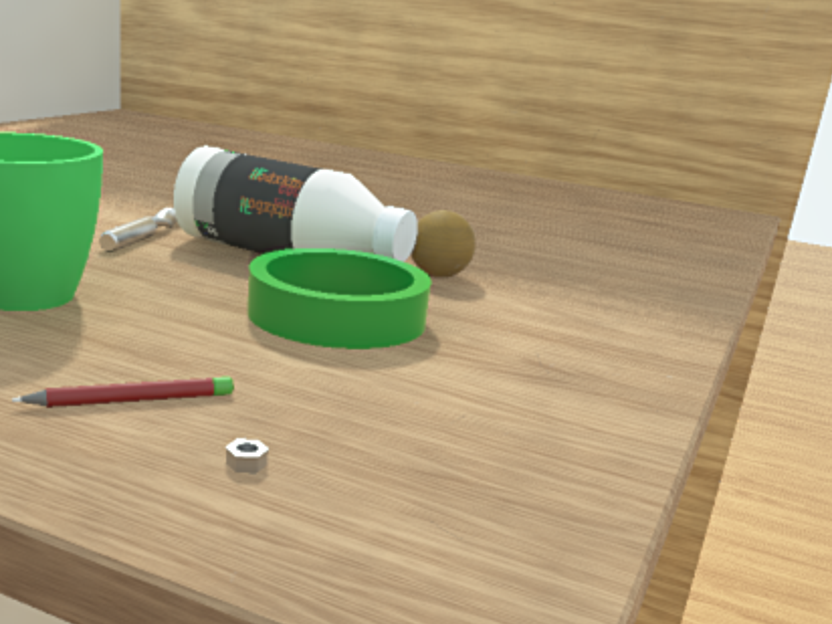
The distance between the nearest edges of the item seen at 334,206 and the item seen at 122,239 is 1.6 cm.
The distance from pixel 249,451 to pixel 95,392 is 7.2 cm.
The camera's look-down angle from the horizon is 18°.
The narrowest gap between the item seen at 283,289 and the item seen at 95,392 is 7.0 cm.
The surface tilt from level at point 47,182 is 88°.
